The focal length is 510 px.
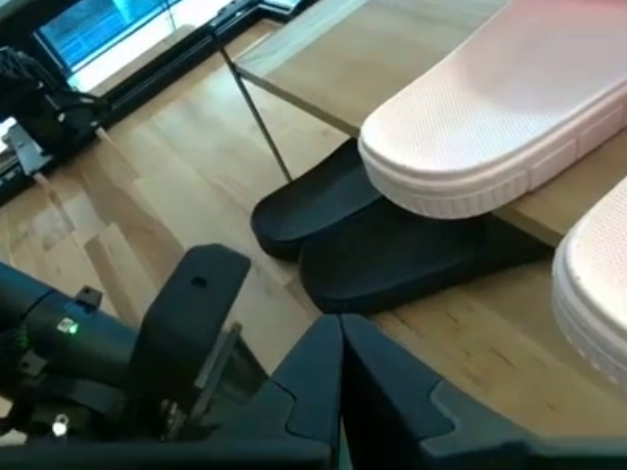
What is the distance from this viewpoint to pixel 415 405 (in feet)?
0.22

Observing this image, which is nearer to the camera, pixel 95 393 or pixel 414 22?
pixel 95 393

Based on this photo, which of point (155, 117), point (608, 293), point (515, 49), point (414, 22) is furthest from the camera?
point (155, 117)

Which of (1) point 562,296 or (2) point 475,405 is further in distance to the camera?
(1) point 562,296

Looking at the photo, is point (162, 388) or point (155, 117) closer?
point (162, 388)

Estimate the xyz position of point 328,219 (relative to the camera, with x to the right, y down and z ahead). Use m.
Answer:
(0.012, -0.013, 0.427)

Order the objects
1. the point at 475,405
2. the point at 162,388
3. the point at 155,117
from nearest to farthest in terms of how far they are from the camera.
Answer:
1. the point at 475,405
2. the point at 162,388
3. the point at 155,117

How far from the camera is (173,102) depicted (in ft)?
2.40

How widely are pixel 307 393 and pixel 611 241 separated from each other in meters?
0.12

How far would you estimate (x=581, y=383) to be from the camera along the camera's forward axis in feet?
0.97

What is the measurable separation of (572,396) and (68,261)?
50.3 cm

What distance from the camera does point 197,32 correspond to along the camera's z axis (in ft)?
2.72

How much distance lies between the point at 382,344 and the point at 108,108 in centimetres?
77.1

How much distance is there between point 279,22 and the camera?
2.553 ft

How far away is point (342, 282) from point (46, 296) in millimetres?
213

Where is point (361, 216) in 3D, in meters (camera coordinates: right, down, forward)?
(0.038, -0.015, 0.415)

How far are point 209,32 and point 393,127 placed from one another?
690mm

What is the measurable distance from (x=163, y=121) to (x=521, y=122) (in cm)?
58.8

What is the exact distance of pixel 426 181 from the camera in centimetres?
19.7

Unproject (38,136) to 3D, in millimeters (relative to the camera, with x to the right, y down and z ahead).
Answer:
(-388, -138, 714)

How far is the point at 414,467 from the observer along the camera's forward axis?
0.198 feet

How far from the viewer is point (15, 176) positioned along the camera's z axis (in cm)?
72.1

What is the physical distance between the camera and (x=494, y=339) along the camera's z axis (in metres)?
0.33
